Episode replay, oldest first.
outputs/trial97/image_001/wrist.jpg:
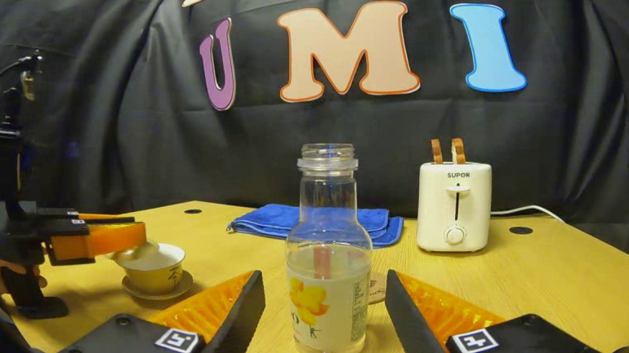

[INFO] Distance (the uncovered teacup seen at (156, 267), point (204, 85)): 71.3 centimetres
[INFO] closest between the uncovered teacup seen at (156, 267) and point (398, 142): The uncovered teacup seen at (156, 267)
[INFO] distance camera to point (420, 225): 38.8 centimetres
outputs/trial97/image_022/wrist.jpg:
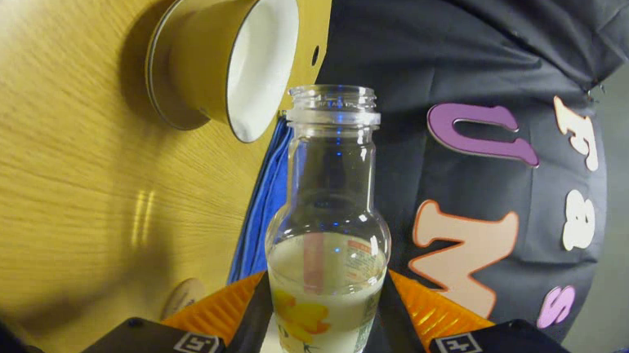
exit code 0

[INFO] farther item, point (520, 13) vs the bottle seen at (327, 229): Point (520, 13)
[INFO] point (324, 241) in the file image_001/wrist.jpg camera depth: 14.0 centimetres
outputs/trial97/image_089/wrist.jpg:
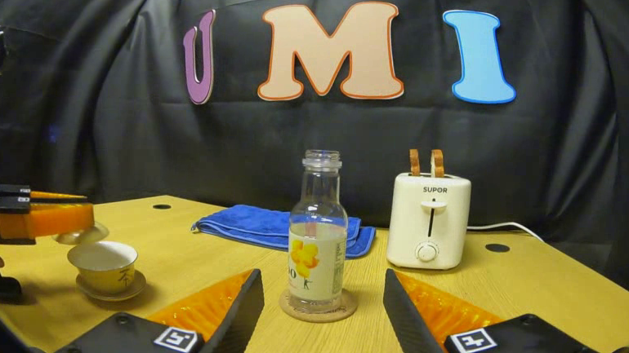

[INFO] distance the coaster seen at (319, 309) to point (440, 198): 22.2 centimetres
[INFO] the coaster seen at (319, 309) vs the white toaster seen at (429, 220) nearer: The coaster
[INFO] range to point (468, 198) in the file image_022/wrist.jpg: 54.6 centimetres
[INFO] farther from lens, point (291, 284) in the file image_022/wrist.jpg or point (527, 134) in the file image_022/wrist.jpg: Point (527, 134) in the file image_022/wrist.jpg
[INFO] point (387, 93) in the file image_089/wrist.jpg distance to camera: 52.6 centimetres
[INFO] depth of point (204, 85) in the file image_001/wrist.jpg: 74.1 centimetres
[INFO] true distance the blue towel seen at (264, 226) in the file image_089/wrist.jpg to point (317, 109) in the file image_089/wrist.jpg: 31.7 centimetres
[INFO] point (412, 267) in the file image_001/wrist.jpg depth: 32.7 centimetres
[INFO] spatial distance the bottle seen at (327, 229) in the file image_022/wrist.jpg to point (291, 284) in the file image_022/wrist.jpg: 3.1 centimetres
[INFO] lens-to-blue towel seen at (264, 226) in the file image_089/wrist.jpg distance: 50.1 centimetres
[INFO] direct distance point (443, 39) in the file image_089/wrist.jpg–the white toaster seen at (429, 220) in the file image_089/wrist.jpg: 46.8 centimetres
